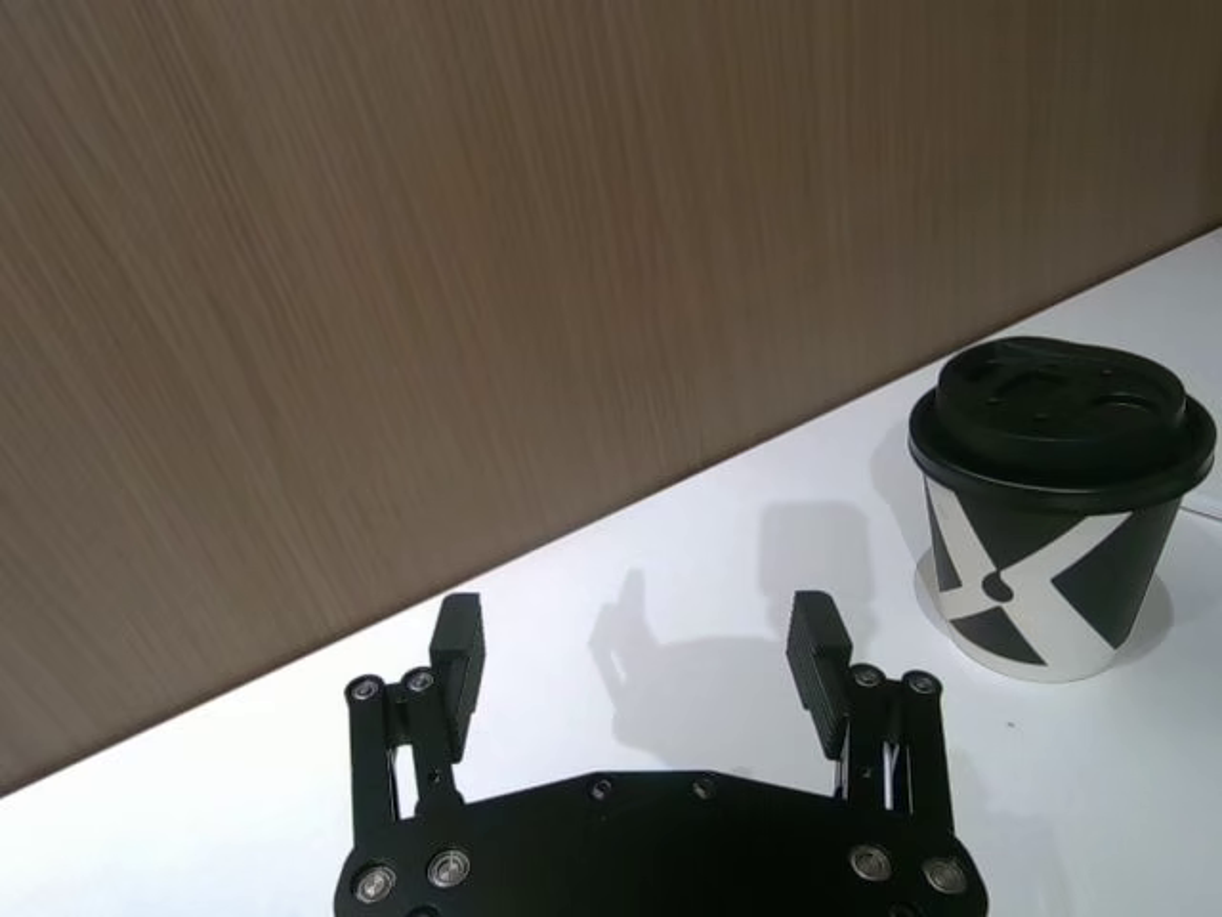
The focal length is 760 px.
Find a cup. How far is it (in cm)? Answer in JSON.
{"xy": [1058, 449], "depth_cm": 21.9}
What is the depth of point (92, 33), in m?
0.25
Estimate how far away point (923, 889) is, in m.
0.09
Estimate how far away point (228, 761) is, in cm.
33.7
